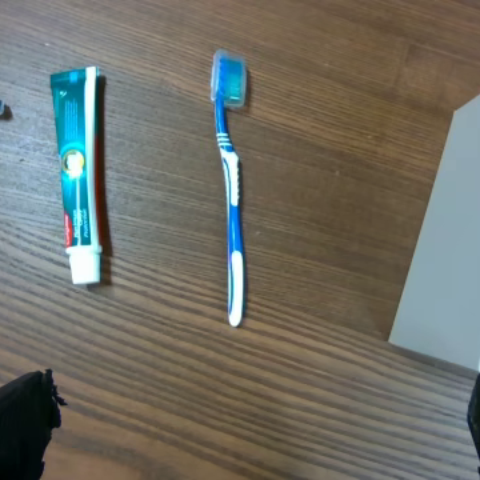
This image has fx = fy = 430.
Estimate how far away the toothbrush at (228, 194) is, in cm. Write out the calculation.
Physical size: about 18.7 cm
Edge pixels: (228, 54), (228, 322)
Size in the image = 322 - 54 = 268 px
Depth = focal length * physical size / size in the image = 430 * 18.7 / 268 = 30.0 cm
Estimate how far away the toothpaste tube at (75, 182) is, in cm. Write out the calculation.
Physical size: about 14.2 cm
Edge pixels: (74, 70), (77, 283)
Size in the image = sqrt((77 - 74)^2 + (283 - 70)^2) = 213 px
Depth = focal length * physical size / size in the image = 430 * 14.2 / 213 = 28.7 cm
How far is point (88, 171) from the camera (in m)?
0.276
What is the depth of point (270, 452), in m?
0.285
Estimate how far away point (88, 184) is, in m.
0.274
